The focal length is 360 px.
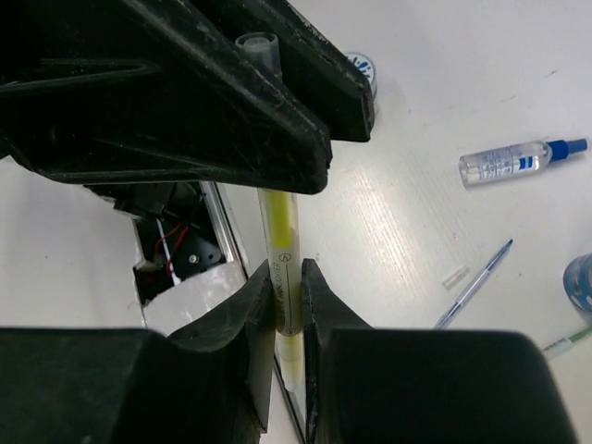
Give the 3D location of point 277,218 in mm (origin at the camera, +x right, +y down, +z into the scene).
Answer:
(-8, 0, 102)

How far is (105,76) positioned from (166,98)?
0.59 inches

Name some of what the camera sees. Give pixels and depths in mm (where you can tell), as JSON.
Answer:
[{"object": "thin blue pen", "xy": [476, 282], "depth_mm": 394}, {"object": "blue-capped clear bottle", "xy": [513, 158]}]

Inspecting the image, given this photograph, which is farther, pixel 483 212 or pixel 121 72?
pixel 483 212

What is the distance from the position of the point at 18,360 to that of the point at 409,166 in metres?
0.446

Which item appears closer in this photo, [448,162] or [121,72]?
[121,72]

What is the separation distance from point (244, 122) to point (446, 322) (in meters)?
0.386

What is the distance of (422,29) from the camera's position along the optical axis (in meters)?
0.486

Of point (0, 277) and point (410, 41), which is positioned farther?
point (0, 277)

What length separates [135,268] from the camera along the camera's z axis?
49.6cm

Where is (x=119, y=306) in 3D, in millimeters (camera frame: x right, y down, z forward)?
(-248, 118, 486)

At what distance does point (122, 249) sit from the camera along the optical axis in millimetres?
508

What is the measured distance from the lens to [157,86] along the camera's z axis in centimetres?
7.1

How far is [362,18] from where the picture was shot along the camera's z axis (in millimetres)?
511

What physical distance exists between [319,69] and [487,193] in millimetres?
403

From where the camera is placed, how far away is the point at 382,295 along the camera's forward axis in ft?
1.355

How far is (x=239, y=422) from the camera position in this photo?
0.206 feet

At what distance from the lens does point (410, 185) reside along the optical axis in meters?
0.437
